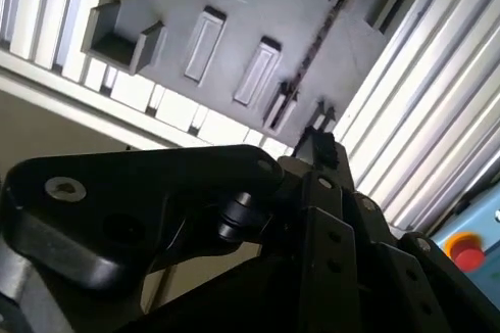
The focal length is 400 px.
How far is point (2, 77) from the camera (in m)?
0.330
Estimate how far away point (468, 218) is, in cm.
37.1
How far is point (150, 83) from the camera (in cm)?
33.7
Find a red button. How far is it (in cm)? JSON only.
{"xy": [467, 255], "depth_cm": 36.7}
